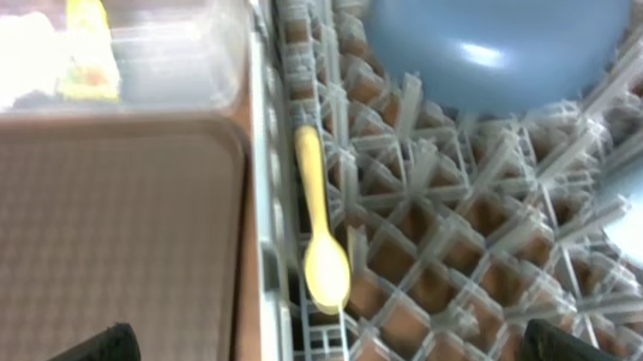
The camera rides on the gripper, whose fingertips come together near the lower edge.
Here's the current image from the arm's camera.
* **the blue dish at (505, 55) fingertip range:** 25.2 cm
